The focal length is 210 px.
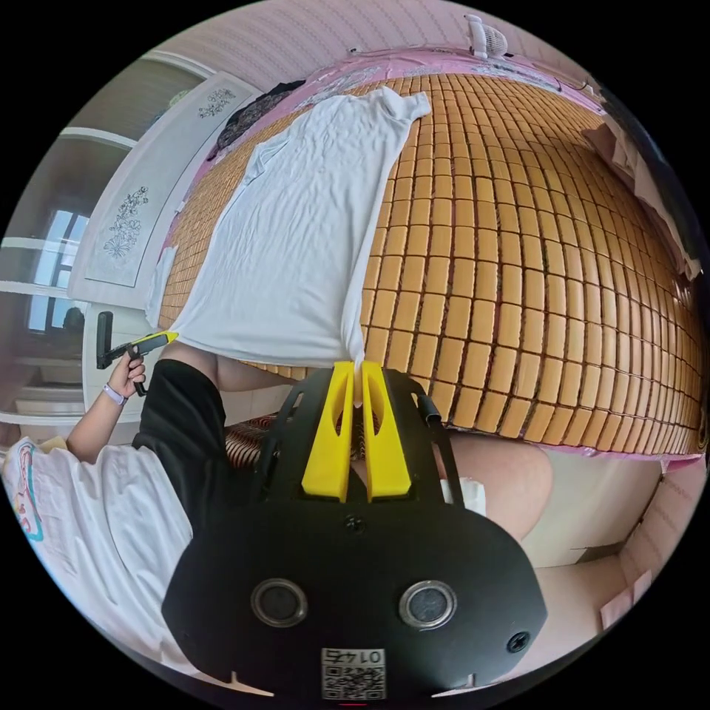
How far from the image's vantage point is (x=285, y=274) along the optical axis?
0.891 ft

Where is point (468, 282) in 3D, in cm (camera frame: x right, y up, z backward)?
(10.8, 7.6, -17.4)

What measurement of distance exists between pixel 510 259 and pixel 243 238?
1.456ft

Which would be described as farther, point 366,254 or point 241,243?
point 241,243

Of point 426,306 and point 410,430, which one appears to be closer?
point 410,430

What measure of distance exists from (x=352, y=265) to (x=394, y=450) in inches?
8.37

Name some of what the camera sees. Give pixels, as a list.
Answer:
- small white fan (484, 37)
- white headboard (140, 214)
- pink sheet (384, 66)

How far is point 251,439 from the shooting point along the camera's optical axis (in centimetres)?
37.1

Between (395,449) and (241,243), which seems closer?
(395,449)

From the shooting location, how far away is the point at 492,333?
0.540ft

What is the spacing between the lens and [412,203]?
0.652 feet

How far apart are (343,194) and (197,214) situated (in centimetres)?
76.4

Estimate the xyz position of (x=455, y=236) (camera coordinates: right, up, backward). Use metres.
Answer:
(0.103, 0.131, -0.178)

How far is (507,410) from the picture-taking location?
15.8 cm

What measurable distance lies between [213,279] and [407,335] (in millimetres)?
431

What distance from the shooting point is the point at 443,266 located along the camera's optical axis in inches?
7.25

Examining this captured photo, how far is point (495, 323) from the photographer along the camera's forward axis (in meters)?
0.164

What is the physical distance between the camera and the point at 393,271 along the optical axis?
20.8 cm
